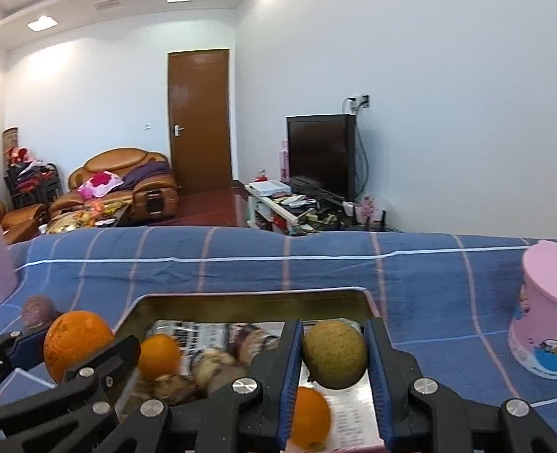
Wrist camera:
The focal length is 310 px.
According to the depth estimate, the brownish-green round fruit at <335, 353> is 3.8 in from the camera.
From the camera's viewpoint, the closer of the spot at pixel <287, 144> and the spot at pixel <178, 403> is the spot at pixel <178, 403>.
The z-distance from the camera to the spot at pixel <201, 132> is 166.2 in.
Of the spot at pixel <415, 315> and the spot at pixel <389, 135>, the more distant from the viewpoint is the spot at pixel <389, 135>.
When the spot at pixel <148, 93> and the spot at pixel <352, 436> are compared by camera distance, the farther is the spot at pixel <148, 93>.
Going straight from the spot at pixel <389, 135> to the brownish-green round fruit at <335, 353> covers 57.8 in.
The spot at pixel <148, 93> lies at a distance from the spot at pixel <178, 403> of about 176.6 in.
